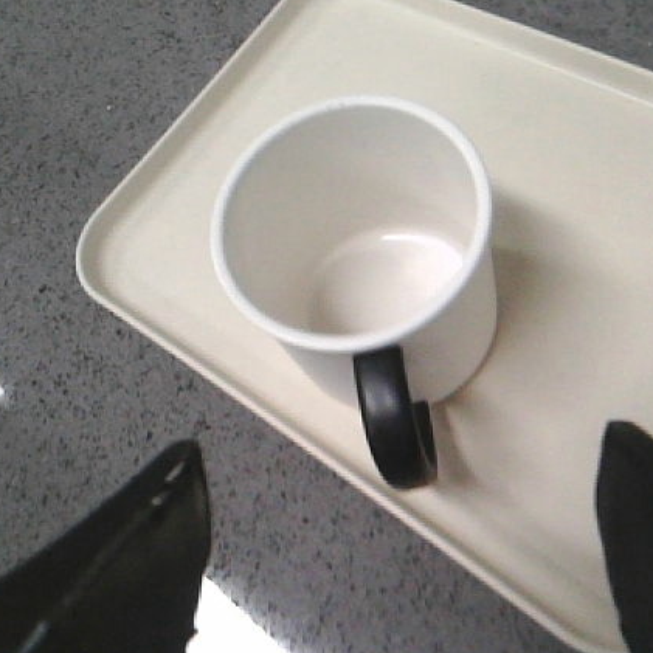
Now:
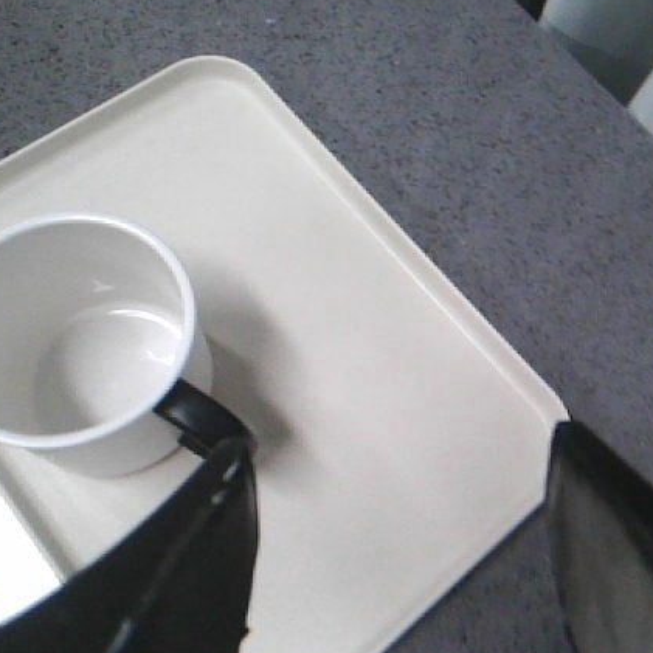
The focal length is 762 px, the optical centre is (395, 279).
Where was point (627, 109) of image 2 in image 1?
out of view
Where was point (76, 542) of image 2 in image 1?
hidden
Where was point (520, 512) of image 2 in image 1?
out of view
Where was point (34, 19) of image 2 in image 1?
[142, 17]
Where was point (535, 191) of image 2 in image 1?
out of view
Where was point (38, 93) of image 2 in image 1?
[170, 76]
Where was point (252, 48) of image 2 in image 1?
out of view
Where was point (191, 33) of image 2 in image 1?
out of view
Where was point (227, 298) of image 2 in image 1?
hidden
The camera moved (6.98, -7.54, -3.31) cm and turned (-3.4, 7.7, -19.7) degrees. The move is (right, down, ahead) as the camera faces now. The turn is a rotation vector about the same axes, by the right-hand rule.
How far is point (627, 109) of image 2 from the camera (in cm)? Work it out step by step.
Same point in image 1: out of view, so can't triangulate
Depth by eye ~ 45.9 cm
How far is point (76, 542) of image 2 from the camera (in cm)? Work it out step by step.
Same point in image 1: hidden, so can't triangulate
Depth by eye ~ 33.1 cm
